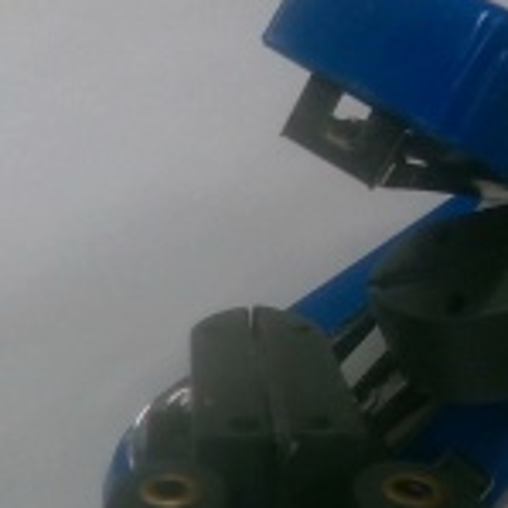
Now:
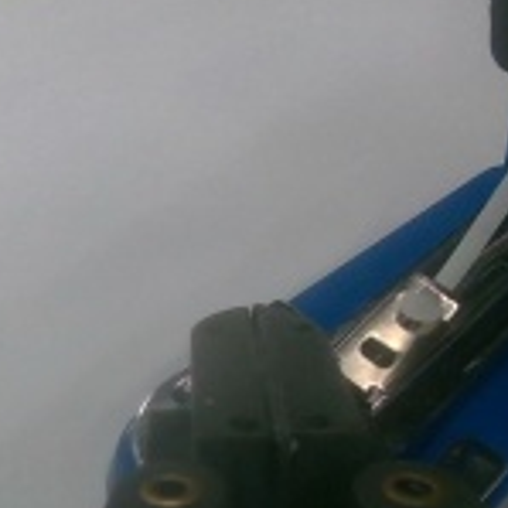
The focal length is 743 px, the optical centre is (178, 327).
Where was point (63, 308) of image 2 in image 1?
[60, 317]
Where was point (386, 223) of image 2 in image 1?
[378, 231]
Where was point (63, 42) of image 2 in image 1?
[59, 48]
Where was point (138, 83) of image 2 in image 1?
[133, 89]
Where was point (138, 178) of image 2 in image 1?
[133, 187]
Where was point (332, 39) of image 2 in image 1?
hidden
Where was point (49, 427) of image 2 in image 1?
[47, 437]
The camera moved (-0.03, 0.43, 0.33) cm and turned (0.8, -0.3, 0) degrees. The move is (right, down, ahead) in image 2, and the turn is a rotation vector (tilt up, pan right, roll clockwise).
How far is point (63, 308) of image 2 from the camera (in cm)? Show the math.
Match in image 1: (60, 317)
Lens distortion: small
Corrected for the turn = (60, 317) rotated by (-0.8, 0.3, 0) degrees = (64, 327)
Shift in y = 327 - 308 = 19 px
Pixels from centre = 327 - 327 = 0 px
Depth = (focal length * move down - pixels from centre * move ahead) / shift = (743 * 0.43 - 0 * 0.33) / 19 = (319.49 - 0) / 19 = 319.49 / 19 = 16.8 cm
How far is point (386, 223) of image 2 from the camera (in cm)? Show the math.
Match in image 1: (378, 231)
Lens distortion: small
Corrected for the turn = (378, 231) rotated by (-0.8, 0.3, 0) degrees = (382, 241)
Shift in y = 241 - 223 = 18 px
Pixels from centre = 241 - 327 = -86 px
Depth = (focal length * move down - pixels from centre * move ahead) / shift = (743 * 0.43 - (-86) * 0.33) / 18 = (319.49 - (-28.38)) / 18 = 347.87 / 18 = 19.3 cm
